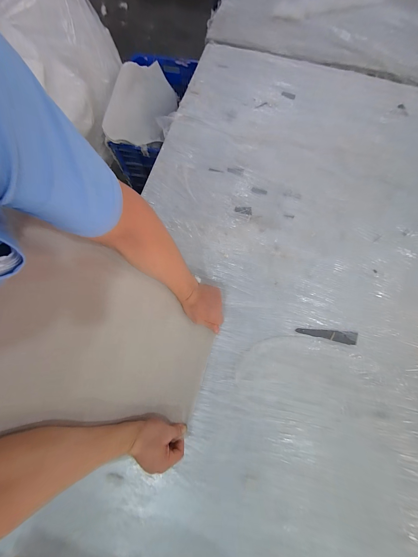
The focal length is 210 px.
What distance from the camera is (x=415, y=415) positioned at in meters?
0.483

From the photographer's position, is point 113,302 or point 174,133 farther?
point 174,133

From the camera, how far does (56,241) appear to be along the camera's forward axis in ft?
1.020

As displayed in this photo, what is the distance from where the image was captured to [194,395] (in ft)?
1.593

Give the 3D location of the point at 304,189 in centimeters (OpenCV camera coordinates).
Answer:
(29.4, -27.3, 63.6)

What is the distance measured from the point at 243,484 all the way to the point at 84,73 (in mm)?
1706

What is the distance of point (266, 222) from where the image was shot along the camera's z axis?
2.021 feet

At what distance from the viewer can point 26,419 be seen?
12.24 inches

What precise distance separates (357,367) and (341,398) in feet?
0.279

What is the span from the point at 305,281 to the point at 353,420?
34.6 cm

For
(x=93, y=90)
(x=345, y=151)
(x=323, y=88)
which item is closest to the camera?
(x=345, y=151)

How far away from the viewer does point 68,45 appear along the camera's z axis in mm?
964

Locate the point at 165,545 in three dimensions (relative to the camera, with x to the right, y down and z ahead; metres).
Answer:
(-0.092, 0.561, 0.434)

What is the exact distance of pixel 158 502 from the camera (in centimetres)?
45.4

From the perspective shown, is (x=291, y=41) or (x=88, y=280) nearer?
(x=88, y=280)

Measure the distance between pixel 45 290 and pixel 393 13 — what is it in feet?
4.921

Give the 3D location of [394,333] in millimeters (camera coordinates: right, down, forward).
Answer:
(487, 145, 542)

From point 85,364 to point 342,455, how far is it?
593mm

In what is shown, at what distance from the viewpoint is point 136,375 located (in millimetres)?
441

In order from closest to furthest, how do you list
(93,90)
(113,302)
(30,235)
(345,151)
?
(30,235)
(113,302)
(345,151)
(93,90)

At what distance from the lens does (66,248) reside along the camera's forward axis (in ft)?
1.053

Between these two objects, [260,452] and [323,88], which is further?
[323,88]

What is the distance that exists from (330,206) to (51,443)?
0.810 meters
